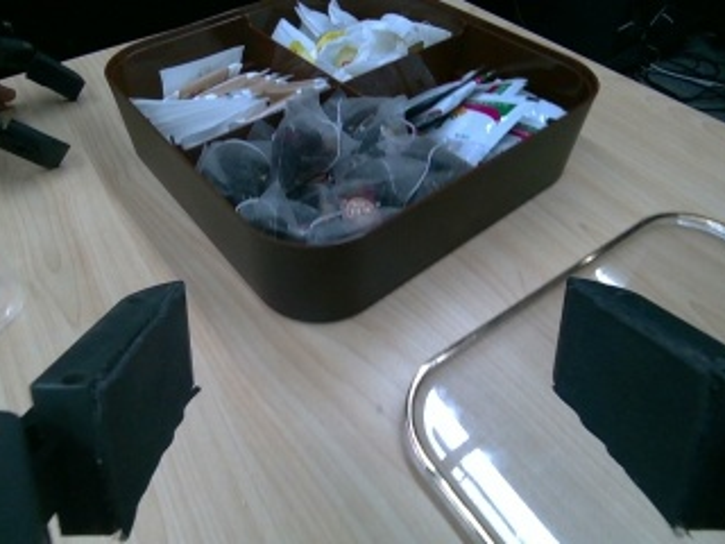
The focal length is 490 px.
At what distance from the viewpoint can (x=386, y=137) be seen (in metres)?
0.291

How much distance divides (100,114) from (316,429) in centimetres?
33.1

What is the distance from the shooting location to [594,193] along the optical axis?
34.5 cm

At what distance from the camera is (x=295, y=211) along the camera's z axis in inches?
10.02

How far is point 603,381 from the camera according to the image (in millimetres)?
83

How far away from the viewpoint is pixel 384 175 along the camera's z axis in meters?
0.270

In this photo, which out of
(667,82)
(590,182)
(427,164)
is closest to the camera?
(427,164)

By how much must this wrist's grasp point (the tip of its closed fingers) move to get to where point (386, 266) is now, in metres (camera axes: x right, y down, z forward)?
(0.011, -0.009, 0.146)

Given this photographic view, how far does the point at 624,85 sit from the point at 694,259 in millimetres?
204

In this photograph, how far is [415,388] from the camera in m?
0.241

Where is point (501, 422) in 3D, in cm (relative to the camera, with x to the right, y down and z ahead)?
(6.5, 7.1, 23.6)

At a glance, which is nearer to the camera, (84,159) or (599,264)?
(599,264)

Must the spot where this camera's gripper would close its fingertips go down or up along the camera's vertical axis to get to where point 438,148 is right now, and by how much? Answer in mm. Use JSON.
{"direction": "up", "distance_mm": 75}

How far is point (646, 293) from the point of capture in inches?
11.43

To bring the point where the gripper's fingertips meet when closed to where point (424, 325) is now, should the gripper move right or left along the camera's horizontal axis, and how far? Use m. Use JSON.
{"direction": "right", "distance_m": 0.032}

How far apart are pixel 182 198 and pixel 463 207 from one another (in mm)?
175

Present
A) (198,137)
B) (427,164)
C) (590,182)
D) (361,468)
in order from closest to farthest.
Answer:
(361,468)
(427,164)
(198,137)
(590,182)

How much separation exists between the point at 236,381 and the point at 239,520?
0.213ft

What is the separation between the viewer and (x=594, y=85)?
12.41 inches

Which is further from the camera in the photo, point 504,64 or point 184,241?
point 504,64

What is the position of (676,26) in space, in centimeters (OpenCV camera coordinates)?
(99.0, -77.9, 161.8)

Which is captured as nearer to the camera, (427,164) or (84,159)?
(427,164)

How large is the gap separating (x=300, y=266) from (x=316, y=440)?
8.2cm

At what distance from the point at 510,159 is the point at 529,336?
98mm

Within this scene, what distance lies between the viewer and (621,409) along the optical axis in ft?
0.261

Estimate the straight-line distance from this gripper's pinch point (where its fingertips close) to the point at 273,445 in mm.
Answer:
142

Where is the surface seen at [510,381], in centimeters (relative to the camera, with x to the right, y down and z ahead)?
(7.3, 5.5, 25.0)
